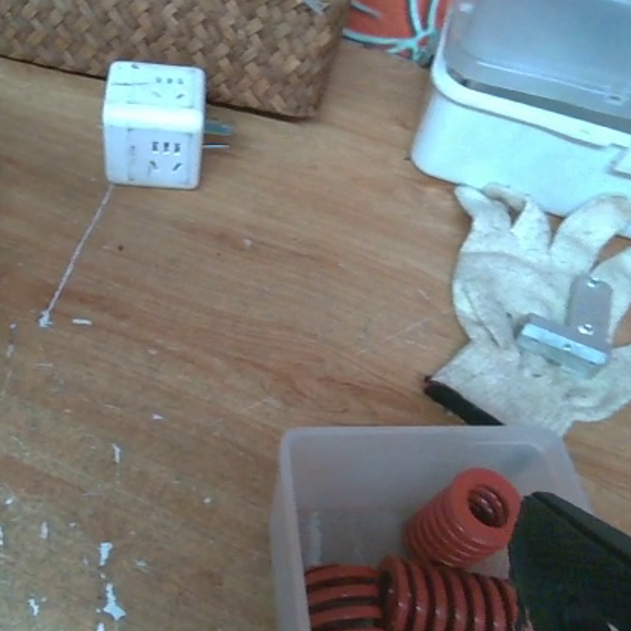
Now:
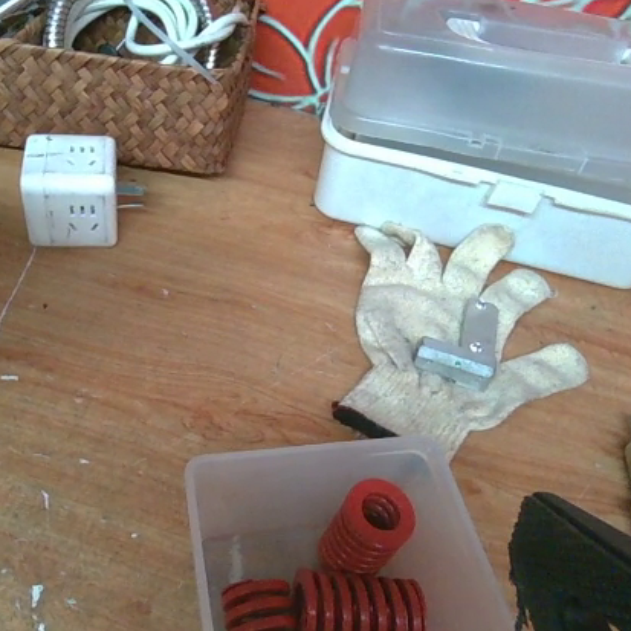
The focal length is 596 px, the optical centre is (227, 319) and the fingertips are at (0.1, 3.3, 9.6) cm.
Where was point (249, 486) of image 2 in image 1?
[343, 464]
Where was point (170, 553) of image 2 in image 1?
[245, 523]
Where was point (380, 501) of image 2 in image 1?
[485, 494]
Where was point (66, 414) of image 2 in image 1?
[140, 366]
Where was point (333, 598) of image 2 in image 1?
[427, 592]
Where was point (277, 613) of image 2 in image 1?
[366, 602]
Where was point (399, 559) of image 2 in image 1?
[494, 555]
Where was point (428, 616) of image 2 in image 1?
[520, 621]
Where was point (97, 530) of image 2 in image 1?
[168, 491]
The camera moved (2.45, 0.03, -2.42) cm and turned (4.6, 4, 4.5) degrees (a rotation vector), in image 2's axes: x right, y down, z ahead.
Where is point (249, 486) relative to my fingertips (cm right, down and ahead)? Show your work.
In image 1: (343, 464)
Lens distortion: small
With the camera's turn undone = (343, 464) rotated by (-4.6, -4, -4.5) degrees = (315, 506)
Parallax in x = 315 - 249 = 66 px
Pixels from centre = 315 - 227 = 88 px
Depth = (focal length · move right - pixels from centre · move ahead) / parallax = (596 · 2.45 - 88 · (-2.42)) / 66 = (1460.2 - (-212.96)) / 66 = 1673.16 / 66 = 25.4 cm
Right of the camera = (x - centre x) · depth / focal length = (249 - 227) · 25.4 / 596 = 0.9 cm
Down from the camera = (y - centre y) · depth / focal length = (486 - 319) · 25.4 / 596 = 7.1 cm
Offset = (right, down, depth) - fingertips = (0.9, 7.1, 25.4) - (0.1, 3.3, 9.6) = (0.8, 3.8, 15.8) cm
Between the fingers? no
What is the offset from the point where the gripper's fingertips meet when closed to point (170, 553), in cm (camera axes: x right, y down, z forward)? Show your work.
In image 1: (245, 523)
Lens distortion: small
With the camera's turn undone = (245, 523) rotated by (-4.6, -4, -4.5) degrees = (222, 577)
Parallax in x = 222 - 170 = 52 px
Pixels from centre = 222 - 227 = -5 px
Depth = (focal length · move right - pixels from centre · move ahead) / parallax = (596 · 2.45 - (-5) · (-2.42)) / 52 = (1460.2 - 12.1) / 52 = 1448.1 / 52 = 27.8 cm
Right of the camera = (x - centre x) · depth / focal length = (170 - 227) · 27.8 / 596 = -2.7 cm
Down from the camera = (y - centre y) · depth / focal length = (553 - 319) · 27.8 / 596 = 10.9 cm
Offset = (right, down, depth) - fingertips = (-2.7, 10.9, 27.8) - (0.1, 3.3, 9.6) = (-2.8, 7.6, 18.2) cm
Between the fingers? no
